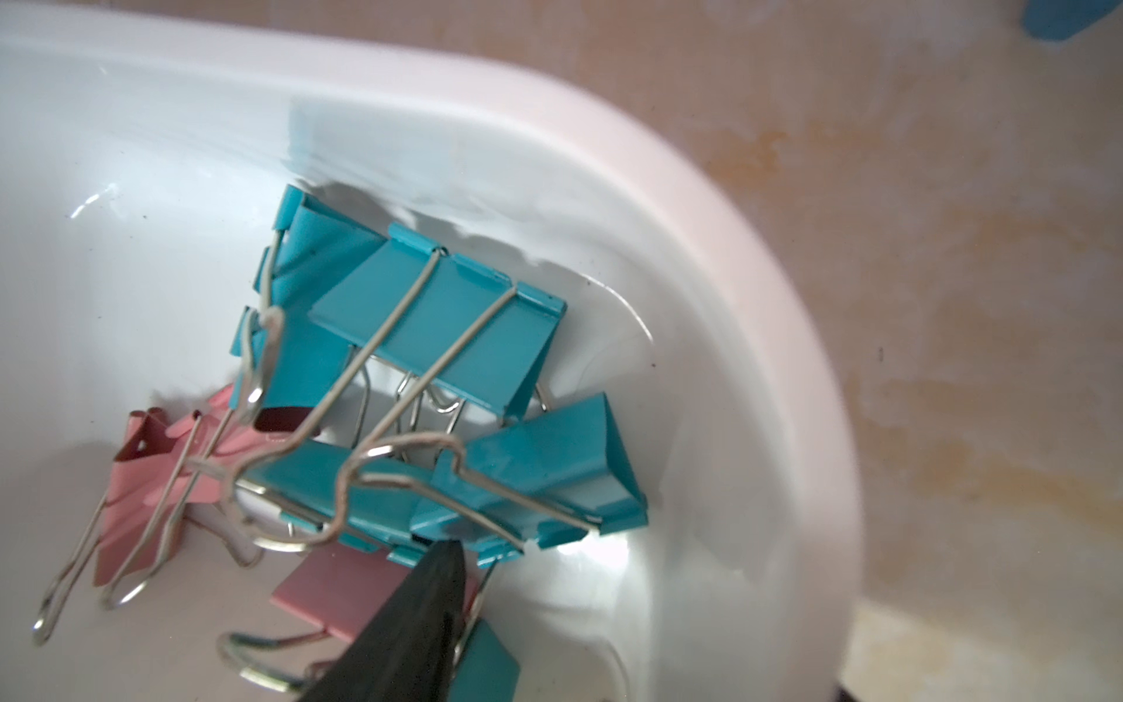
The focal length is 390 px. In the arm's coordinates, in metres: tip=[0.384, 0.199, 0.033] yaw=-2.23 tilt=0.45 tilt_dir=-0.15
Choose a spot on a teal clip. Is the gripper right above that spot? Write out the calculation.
Teal clip: pixel (534, 479)
Spot straight below the gripper: (570, 549)
Offset right in the picture ~ -0.007 m
Offset up in the picture ~ 0.021 m
Picture right, in the arm's axes = (cos(yaw), sin(yaw)) = (cos(-2.23), sin(-2.23)) = (-0.612, -0.790)
Picture up, in the arm's axes = (-sin(yaw), cos(yaw)) = (0.790, -0.612)
Move = offset right * picture right + offset up * picture up = -0.007 * (-0.612, -0.790) + 0.021 * (0.790, -0.612) = (0.021, -0.007) m
Target = tip + move = (0.384, 0.199) + (0.021, -0.007) = (0.405, 0.192) m
Distance to move = sqrt(0.021**2 + (-0.007)**2) = 0.022 m
Lined up (within 0.02 m)? 0.022 >= 0.02, so no
